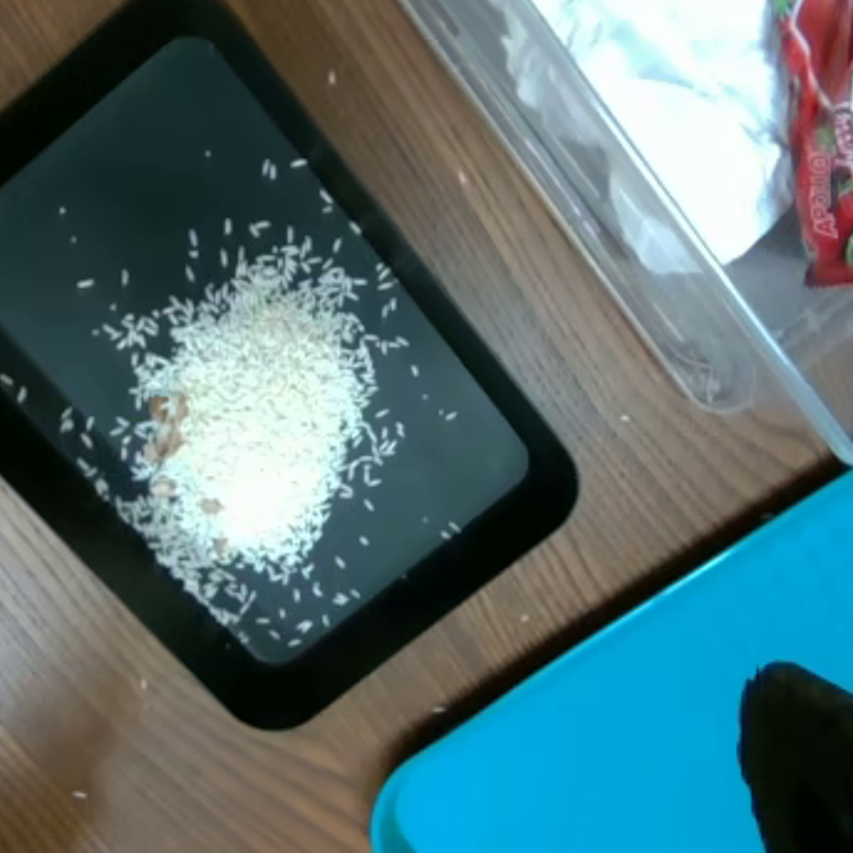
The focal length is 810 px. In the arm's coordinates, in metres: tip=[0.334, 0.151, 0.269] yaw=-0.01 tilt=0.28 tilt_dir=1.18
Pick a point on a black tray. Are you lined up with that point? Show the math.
Black tray: pixel (70, 199)
Going straight down, the gripper lands at: (297, 368)
Error right in the picture ≈ -0.097 m
Error up in the picture ≈ 0.073 m
Picture right, in the arm's axes = (cos(yaw), sin(yaw)) = (cos(-0.01), sin(-0.01)) = (1.000, -0.010)
Picture up, in the arm's axes = (-sin(yaw), cos(yaw)) = (0.010, 1.000)
Move = error right × picture right + error up × picture up = -0.097 × (1.000, -0.010) + 0.073 × (0.010, 1.000) = (-0.096, 0.074) m
Goal = tip + move = (0.334, 0.151) + (-0.096, 0.074) = (0.238, 0.225) m
Distance to move = √((-0.096)² + 0.074²) = 0.121 m
Lined up (within 0.02 m)? 0.121 ≥ 0.02, so no
